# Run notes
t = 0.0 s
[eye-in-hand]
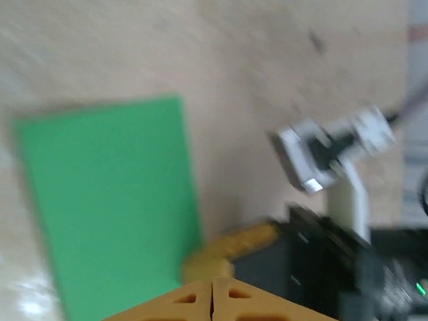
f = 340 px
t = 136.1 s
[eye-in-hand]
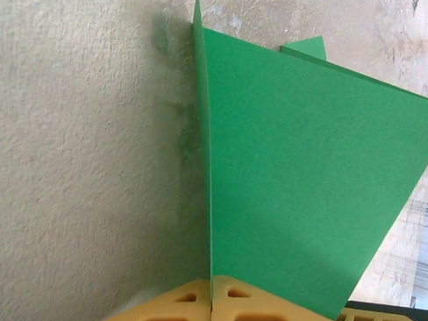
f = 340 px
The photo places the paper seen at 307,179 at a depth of 0.11 m.
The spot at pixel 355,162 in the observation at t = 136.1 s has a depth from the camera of 0.11 m.
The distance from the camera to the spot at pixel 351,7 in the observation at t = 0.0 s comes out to 0.38 m.
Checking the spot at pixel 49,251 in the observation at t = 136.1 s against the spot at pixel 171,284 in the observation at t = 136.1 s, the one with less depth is the spot at pixel 49,251 in the observation at t = 136.1 s.
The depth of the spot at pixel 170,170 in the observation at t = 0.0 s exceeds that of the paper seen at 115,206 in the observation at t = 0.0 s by 0.03 m.
